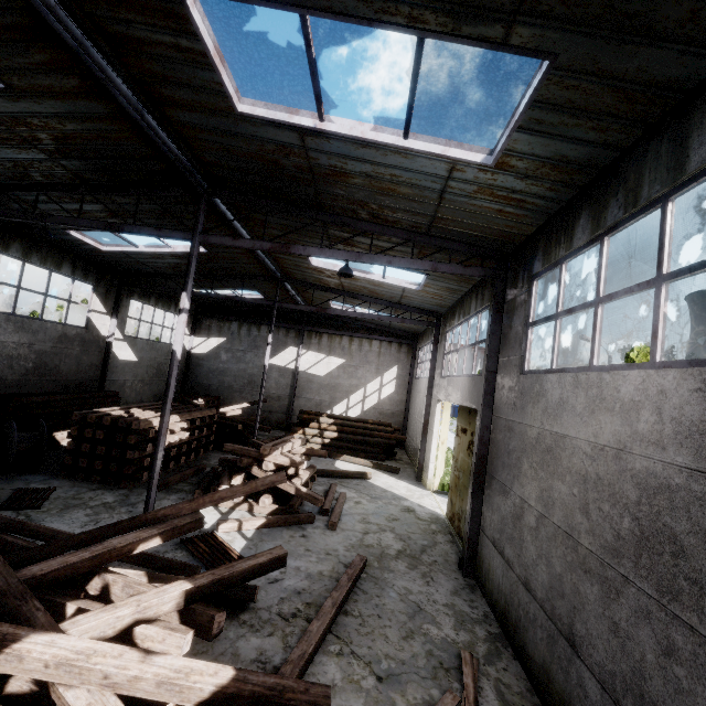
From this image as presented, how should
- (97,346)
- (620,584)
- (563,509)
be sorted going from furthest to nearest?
1. (97,346)
2. (563,509)
3. (620,584)

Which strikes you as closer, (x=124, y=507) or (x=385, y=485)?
(x=124, y=507)

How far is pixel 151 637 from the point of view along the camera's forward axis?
13.9 ft

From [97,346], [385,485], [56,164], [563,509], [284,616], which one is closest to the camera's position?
[563,509]

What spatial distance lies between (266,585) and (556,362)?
690cm

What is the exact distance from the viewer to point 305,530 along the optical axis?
31.6 feet

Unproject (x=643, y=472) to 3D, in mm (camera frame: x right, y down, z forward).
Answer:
(3154, 1299, 3830)

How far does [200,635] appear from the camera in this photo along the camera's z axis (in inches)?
176

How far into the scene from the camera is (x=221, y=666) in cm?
346

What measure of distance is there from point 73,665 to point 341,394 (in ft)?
70.5

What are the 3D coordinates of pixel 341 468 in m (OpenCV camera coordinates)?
(-0.55, 5.45, 16.70)

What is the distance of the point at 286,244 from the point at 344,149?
3230mm

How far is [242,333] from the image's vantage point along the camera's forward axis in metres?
25.2

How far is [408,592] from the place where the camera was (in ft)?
24.2

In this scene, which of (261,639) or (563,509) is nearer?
(563,509)

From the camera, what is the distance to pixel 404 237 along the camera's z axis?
8.97 meters

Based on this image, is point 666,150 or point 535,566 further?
point 535,566

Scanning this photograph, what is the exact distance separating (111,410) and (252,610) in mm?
9478

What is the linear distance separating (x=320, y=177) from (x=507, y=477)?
290 inches

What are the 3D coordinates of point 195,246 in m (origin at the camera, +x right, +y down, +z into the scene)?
(-4.08, -2.76, 9.16)

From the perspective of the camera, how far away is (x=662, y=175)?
414 cm

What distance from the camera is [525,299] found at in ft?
24.6

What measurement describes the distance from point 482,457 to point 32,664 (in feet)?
26.2
